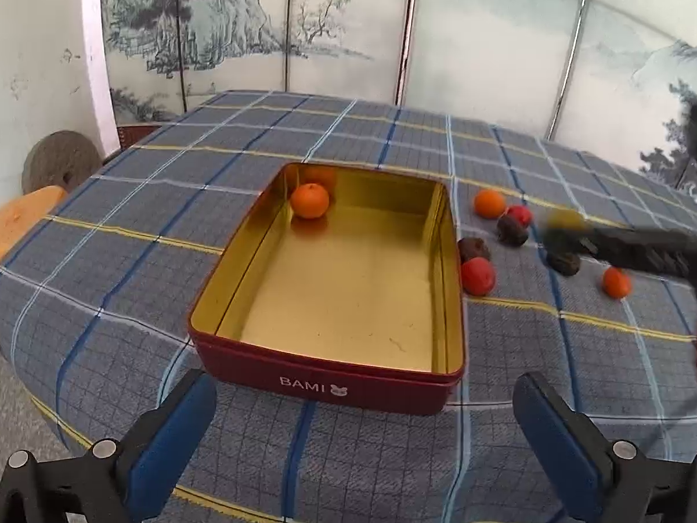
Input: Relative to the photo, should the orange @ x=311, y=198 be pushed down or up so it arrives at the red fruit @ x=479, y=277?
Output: Down.
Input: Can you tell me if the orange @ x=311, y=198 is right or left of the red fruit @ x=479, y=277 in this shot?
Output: Left.
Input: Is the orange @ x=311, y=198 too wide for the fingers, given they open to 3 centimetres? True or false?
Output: True.
